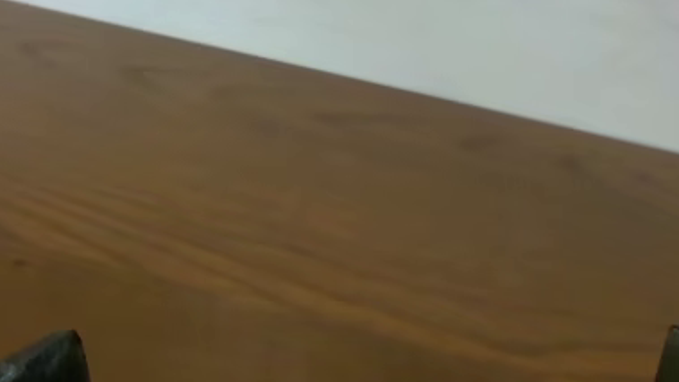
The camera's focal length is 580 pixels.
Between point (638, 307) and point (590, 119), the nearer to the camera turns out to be point (638, 307).
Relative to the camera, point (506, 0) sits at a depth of 52.5 centimetres.
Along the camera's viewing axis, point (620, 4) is 50.0 centimetres out.
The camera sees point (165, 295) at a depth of 33.0 centimetres.
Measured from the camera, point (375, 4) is 56.0 centimetres away.
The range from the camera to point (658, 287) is 39.0 centimetres.
